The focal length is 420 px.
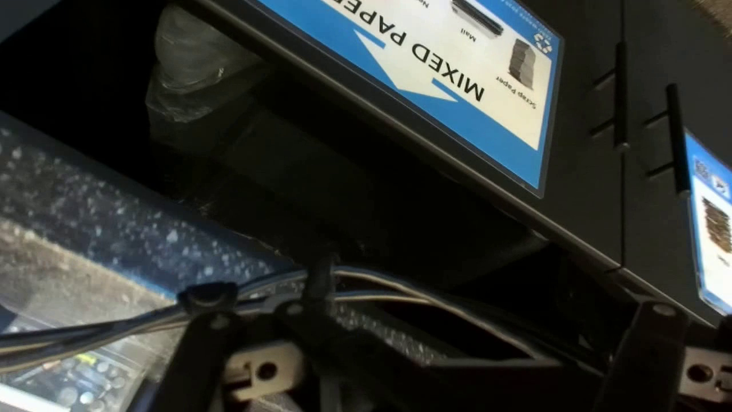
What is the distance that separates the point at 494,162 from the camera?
1.067 ft

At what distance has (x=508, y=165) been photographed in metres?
0.331

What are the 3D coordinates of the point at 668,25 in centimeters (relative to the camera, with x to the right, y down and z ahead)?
(41.8, -25.6, 58.5)

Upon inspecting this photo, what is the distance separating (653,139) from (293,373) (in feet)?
1.572

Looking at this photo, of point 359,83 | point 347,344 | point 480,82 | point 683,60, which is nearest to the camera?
point 347,344

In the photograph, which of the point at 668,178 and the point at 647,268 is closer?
the point at 647,268

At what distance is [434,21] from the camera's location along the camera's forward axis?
34.7 cm

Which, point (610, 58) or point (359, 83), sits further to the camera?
point (610, 58)

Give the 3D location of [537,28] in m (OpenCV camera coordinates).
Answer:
(0.169, -0.181, 0.421)

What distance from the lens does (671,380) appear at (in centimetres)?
8.2

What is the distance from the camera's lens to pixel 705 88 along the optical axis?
1.866 feet

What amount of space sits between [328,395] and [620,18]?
60.3cm

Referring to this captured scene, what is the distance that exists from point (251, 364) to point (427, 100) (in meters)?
0.253

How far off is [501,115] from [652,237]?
18.0 cm

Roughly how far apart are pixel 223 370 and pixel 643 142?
0.477 metres

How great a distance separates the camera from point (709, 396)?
0.113 m

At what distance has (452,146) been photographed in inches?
12.30

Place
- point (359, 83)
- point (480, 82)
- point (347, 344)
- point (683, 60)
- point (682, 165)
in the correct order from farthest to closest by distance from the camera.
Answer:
point (683, 60) → point (682, 165) → point (480, 82) → point (359, 83) → point (347, 344)

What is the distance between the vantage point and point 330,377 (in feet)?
0.301

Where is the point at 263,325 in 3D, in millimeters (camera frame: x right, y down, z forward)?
(-28, 32, 114)

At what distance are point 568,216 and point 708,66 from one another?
46.5 centimetres

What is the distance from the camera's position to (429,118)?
1.020 feet
